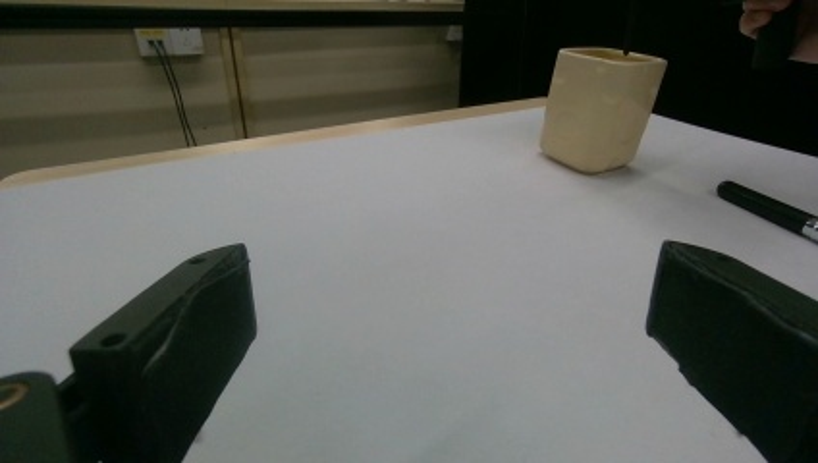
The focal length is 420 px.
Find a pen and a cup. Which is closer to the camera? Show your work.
Pen: at (795, 220), depth ≈ 33.9 cm
Cup: at (606, 81), depth ≈ 37.4 cm
Comparison: 33.9 < 37.4
Closer to the camera: pen
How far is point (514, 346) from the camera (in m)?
0.221
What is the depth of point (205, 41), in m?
1.264
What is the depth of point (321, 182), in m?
0.374
